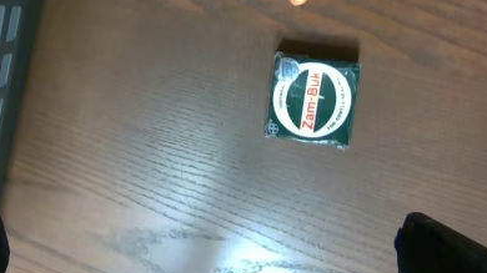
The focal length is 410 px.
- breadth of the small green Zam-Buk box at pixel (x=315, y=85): 2.4 inches
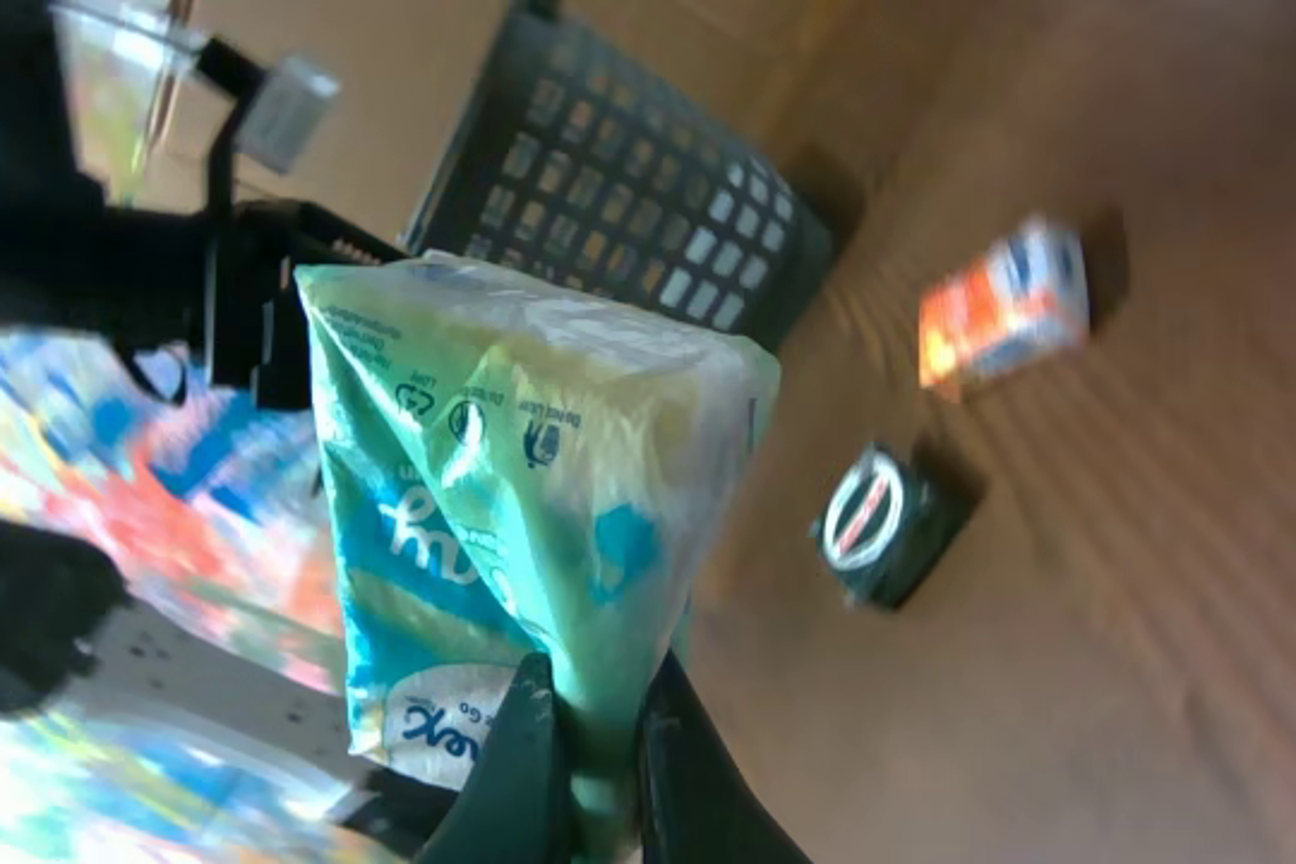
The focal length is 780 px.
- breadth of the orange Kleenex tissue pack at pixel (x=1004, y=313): 2.0 inches
